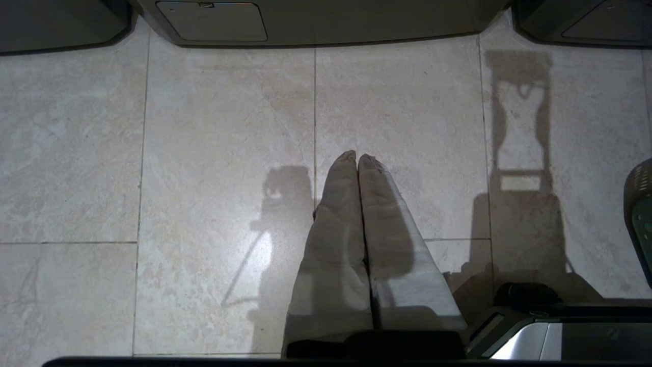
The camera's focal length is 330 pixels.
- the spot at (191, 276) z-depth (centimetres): 62.5
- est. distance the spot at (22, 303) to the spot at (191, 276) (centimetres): 32.2
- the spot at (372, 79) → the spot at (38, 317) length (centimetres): 78.0
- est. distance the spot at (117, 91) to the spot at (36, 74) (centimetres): 16.4
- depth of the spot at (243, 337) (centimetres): 61.4
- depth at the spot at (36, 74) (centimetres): 65.6
